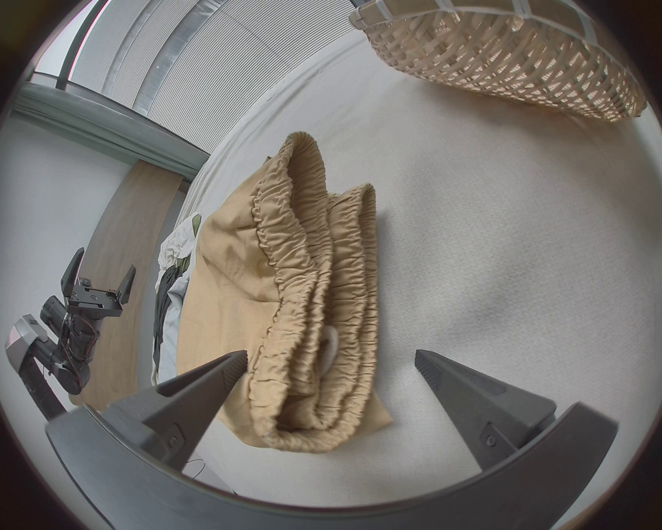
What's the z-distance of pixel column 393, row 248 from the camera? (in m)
0.097 metres
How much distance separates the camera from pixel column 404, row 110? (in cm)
11.1 centimetres
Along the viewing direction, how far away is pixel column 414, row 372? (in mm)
74 millimetres
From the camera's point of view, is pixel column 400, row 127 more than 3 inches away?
yes
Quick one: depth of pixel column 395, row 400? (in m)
0.074 metres
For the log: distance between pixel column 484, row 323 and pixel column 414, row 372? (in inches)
1.6 inches
